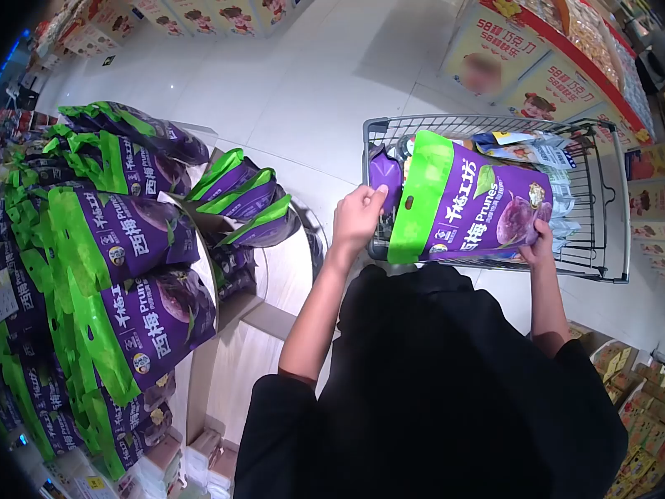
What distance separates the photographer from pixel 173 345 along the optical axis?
0.33m

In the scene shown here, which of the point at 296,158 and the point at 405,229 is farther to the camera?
the point at 296,158

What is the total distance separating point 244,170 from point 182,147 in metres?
0.17

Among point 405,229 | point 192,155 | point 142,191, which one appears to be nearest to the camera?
point 405,229

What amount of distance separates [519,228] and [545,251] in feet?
0.29

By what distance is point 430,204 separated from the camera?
0.33 meters

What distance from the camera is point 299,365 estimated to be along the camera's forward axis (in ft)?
1.21

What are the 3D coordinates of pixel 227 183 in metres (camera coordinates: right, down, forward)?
(-0.264, -0.164, 0.589)

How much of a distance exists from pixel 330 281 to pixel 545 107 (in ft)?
4.96

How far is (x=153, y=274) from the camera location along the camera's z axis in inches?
13.17

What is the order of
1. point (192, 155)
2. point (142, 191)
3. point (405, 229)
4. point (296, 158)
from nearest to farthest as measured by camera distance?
point (405, 229) → point (142, 191) → point (192, 155) → point (296, 158)

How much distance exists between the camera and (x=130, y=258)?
0.28 m

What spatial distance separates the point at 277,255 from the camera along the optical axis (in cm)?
80.1

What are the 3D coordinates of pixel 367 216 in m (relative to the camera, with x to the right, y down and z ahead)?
(0.052, -0.050, 0.384)

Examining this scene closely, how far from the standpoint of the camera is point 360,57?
3.932 feet

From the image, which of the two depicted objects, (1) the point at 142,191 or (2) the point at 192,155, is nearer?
(1) the point at 142,191

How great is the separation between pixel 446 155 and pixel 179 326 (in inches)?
18.40

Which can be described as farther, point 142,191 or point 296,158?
point 296,158

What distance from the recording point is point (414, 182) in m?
0.32

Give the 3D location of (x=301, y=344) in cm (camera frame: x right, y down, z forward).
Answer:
(-4.9, 14.7, 37.6)

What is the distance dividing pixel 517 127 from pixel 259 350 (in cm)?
95.5

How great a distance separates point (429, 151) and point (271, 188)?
0.42m

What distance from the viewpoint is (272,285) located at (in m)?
0.81
